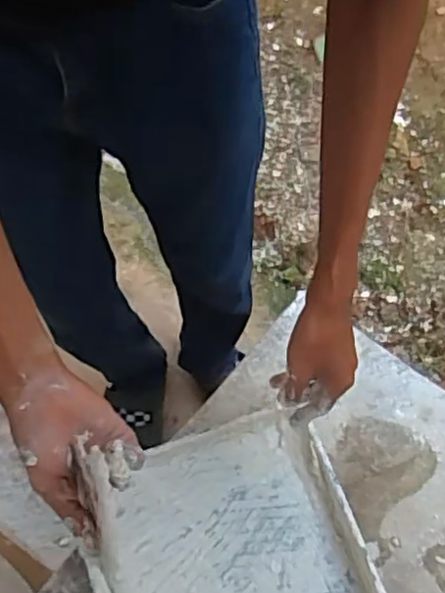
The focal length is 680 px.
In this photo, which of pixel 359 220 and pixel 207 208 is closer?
pixel 359 220

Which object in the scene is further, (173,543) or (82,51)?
(173,543)

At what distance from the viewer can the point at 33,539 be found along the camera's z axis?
1245 millimetres

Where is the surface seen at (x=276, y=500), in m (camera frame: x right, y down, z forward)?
(0.061, 0.230, 0.743)

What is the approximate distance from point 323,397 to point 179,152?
0.817 ft

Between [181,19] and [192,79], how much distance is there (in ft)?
0.154

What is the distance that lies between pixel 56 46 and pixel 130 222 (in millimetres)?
991

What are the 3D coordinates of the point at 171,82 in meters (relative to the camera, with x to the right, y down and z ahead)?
(-0.041, -0.174, 0.573)

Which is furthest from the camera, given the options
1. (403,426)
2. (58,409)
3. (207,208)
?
(403,426)

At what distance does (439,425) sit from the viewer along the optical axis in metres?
0.794

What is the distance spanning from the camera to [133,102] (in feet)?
1.876

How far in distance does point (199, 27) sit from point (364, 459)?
19.61 inches

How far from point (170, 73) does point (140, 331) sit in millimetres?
661

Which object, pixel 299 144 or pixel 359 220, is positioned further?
pixel 299 144

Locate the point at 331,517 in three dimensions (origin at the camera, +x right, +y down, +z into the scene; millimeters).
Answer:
(121, 245, 728)

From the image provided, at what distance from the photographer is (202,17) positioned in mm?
564

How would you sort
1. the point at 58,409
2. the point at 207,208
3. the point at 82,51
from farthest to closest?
the point at 207,208
the point at 82,51
the point at 58,409

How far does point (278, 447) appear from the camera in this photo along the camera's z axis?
76.9cm

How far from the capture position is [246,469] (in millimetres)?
761

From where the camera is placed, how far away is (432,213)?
1606mm

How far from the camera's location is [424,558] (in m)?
0.732

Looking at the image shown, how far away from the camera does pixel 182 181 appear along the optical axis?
2.082 feet

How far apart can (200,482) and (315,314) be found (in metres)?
0.314
